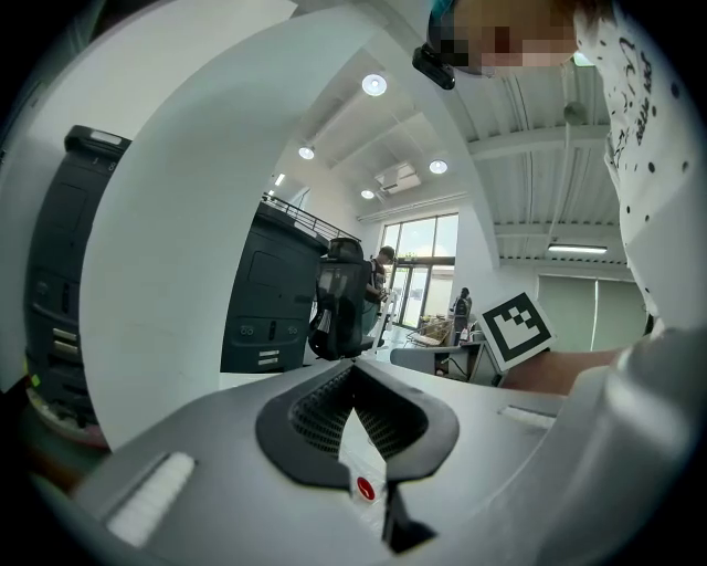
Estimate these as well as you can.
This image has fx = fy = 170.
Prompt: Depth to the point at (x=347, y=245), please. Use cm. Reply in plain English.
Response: The point at (x=347, y=245) sits 111.3 cm from the camera.

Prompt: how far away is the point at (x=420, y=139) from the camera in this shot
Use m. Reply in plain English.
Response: The distance between the lens and the point at (x=420, y=139) is 3.739 m.

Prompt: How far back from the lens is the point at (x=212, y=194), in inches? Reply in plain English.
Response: Relative to the camera, the point at (x=212, y=194) sits at a depth of 6.0 in.

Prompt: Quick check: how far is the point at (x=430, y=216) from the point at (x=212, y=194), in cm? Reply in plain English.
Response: The point at (x=212, y=194) lies at a distance from the point at (x=430, y=216) of about 653.6 cm.

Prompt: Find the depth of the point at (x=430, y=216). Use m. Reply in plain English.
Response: The estimated depth of the point at (x=430, y=216) from the camera is 5.548 m.

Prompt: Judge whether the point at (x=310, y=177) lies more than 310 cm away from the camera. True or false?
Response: True

